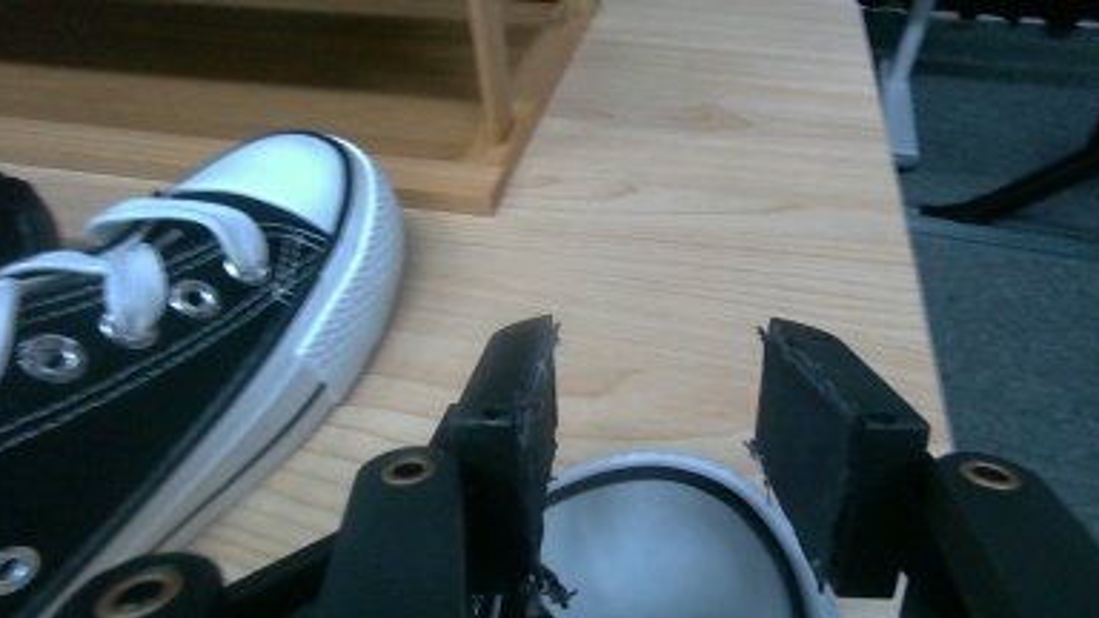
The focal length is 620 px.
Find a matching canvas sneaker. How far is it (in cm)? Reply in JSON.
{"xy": [181, 339], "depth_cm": 14.1}
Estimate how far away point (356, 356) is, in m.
0.184
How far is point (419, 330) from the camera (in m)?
0.206
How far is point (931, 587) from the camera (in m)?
0.067
